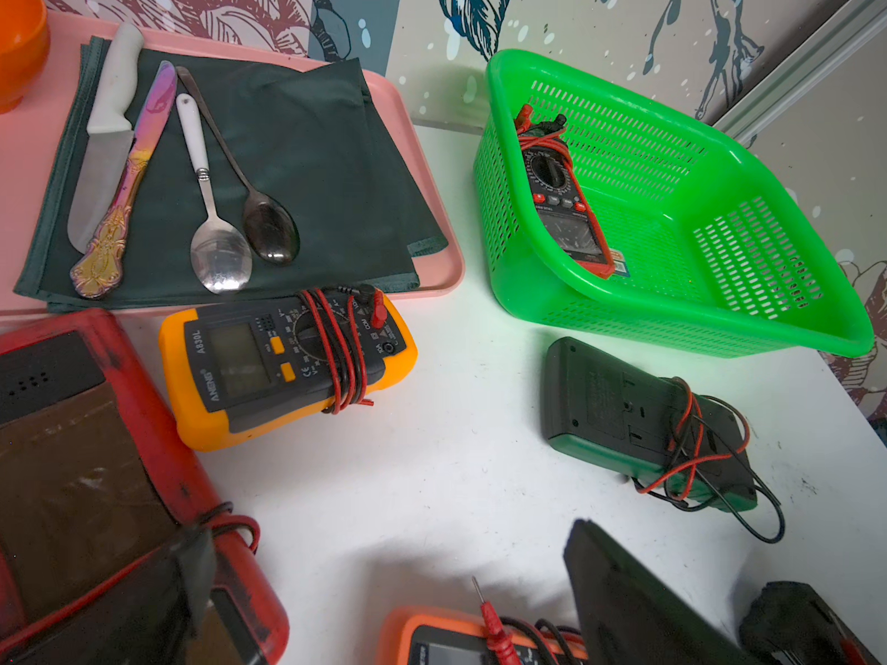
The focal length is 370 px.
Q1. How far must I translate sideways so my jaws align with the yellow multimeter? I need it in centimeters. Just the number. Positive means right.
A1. -7.5

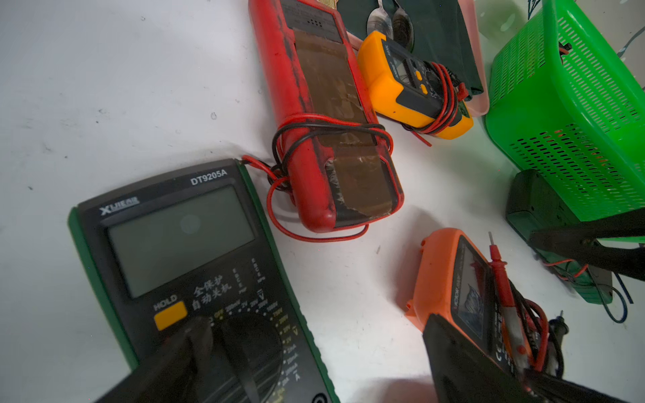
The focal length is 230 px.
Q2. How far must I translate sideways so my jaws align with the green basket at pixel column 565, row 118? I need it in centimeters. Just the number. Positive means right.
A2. 27.5

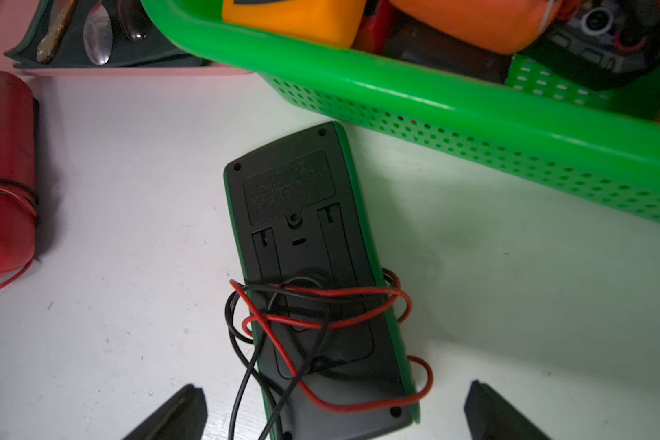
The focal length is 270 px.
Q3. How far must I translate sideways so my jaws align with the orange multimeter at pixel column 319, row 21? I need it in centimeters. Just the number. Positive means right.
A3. -0.7

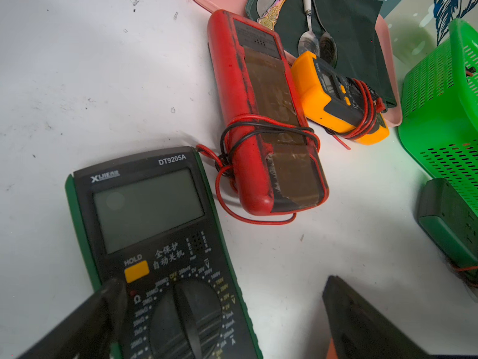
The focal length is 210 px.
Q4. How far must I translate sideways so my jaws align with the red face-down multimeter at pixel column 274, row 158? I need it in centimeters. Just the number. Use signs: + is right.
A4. 3.8

